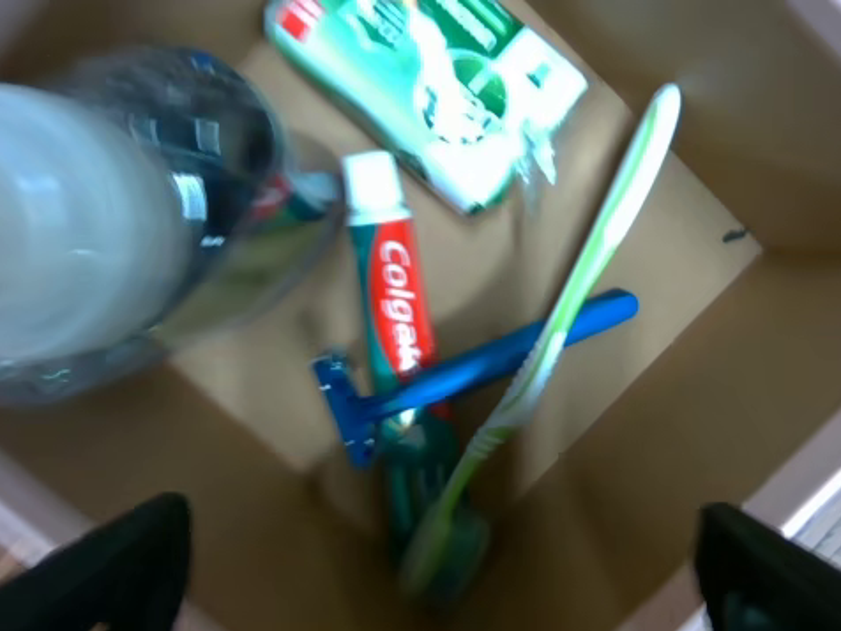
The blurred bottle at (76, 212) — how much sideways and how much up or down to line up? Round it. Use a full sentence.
In the plane normal to the approach direction, the tool must move to align with the blurred bottle at (76, 212) by 5 centimeters left and 5 centimeters up.

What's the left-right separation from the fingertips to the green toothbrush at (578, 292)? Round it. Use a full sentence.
Laterally, the green toothbrush at (578, 292) lies away from the gripper tips by 4 centimeters right.

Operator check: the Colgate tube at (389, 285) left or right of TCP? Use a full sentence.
To line up with the Colgate tube at (389, 285), the gripper must shift left.

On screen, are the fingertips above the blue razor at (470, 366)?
No.

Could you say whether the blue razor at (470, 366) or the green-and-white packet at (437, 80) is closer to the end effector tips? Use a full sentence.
Of the two candidates, the blue razor at (470, 366) and the green-and-white packet at (437, 80), the one nearest the TCP is the blue razor.

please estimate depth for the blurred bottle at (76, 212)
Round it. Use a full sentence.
The blurred bottle at (76, 212) has a depth from the camera of 8 centimeters.

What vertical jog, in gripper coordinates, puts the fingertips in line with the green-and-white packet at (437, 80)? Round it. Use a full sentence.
The gripper's vertical error to the green-and-white packet at (437, 80), expressed in its own frame, is 6 centimeters up.

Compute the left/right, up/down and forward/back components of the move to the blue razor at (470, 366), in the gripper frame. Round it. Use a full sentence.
The hand-frame displacement from the fingertips to the blue razor at (470, 366) is 1 centimeter right, 3 centimeters down and 9 centimeters forward.

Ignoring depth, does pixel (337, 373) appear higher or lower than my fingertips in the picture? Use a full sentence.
In the picture, pixel (337, 373) appears higher than the fingertips.

